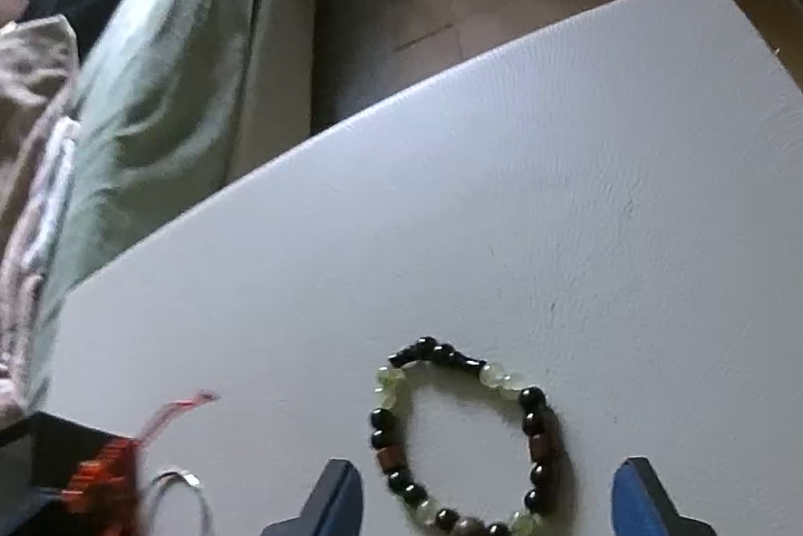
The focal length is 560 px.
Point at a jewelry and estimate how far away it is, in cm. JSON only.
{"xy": [391, 379], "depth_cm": 17.9}
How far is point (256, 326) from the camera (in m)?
0.218
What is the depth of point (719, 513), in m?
0.128
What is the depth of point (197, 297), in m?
0.243
